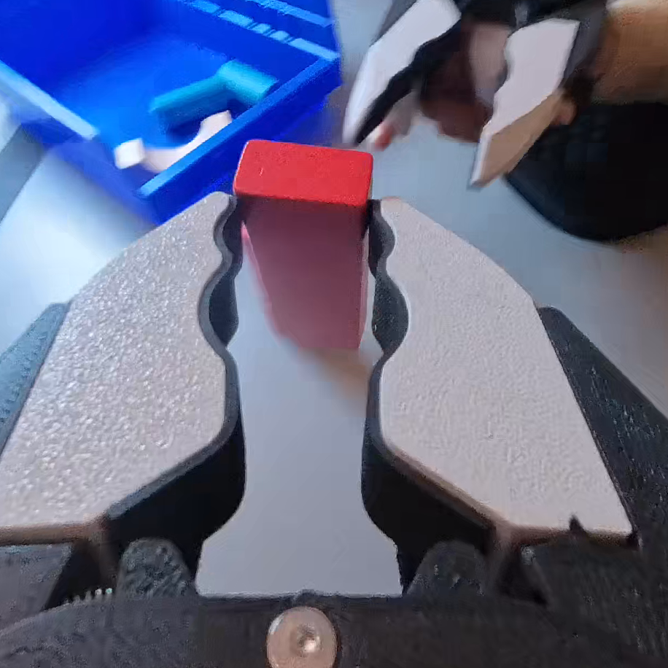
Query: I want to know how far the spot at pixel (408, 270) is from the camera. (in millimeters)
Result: approx. 102 millimeters
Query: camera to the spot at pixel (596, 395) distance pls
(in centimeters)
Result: approx. 8.3 centimeters
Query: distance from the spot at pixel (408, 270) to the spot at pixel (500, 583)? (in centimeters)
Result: approx. 5.0 centimeters
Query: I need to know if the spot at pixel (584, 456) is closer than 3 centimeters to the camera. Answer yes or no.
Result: no
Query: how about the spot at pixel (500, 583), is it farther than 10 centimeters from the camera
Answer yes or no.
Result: no
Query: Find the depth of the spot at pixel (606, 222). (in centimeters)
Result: approx. 38.3 centimeters
